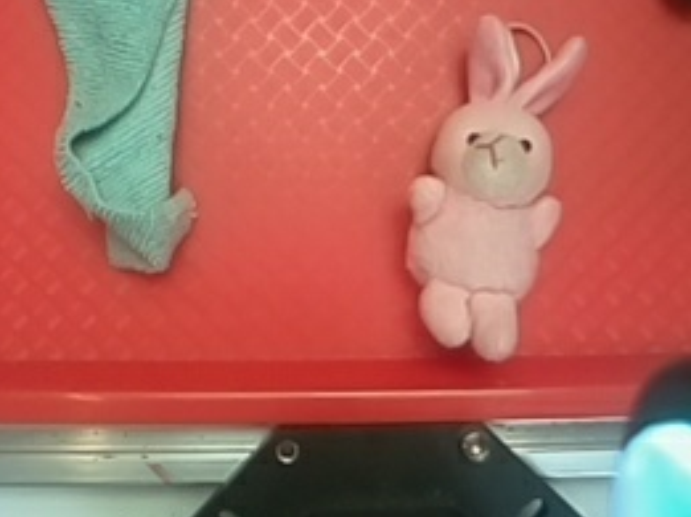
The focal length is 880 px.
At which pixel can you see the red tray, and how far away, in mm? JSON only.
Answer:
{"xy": [303, 340], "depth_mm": 294}

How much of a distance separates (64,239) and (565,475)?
18.3cm

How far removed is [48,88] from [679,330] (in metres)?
0.229

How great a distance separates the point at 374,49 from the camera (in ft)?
0.967

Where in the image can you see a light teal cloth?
[120,70]

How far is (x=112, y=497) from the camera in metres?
0.298

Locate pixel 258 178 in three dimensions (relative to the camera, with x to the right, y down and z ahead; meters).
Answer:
(-0.029, -0.026, 0.293)

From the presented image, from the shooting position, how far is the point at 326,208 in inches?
11.57

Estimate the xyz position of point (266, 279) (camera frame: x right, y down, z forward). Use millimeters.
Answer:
(-26, 7, 293)

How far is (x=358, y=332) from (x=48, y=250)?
0.352ft

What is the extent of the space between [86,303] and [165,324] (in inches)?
1.08

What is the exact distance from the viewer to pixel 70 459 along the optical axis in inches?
11.69

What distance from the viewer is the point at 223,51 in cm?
29.2

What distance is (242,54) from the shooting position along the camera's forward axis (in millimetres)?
292

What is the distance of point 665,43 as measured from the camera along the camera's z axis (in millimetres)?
300

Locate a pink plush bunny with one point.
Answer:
[485, 192]

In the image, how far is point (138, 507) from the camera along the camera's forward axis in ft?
0.979
